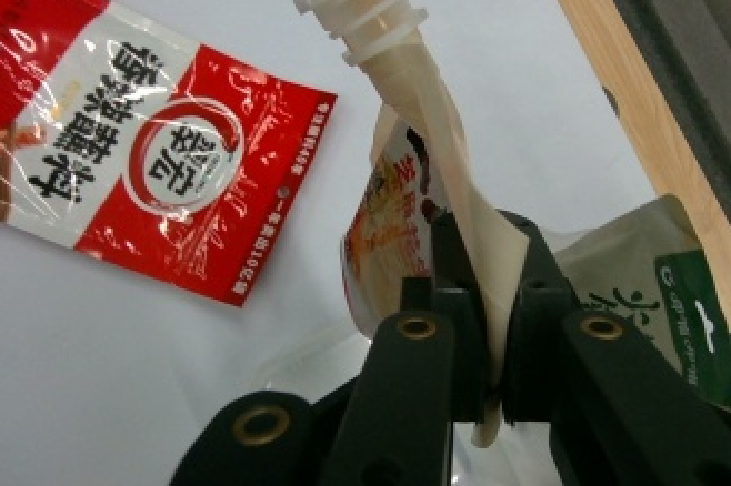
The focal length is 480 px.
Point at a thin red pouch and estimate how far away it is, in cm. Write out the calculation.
Position in the image: (141, 140)
Opposite edges: (62, 245), (160, 26)
Apparent span = sqrt((160 - 62)**2 + (245 - 26)**2) = 240 px
Real span ~ 15.4 cm
Distance = focal length * real span / apparent span = 480 * 15.4 / 240 = 30.8 cm
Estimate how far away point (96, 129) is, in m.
0.294
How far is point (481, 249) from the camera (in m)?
0.087
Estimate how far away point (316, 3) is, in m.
0.082
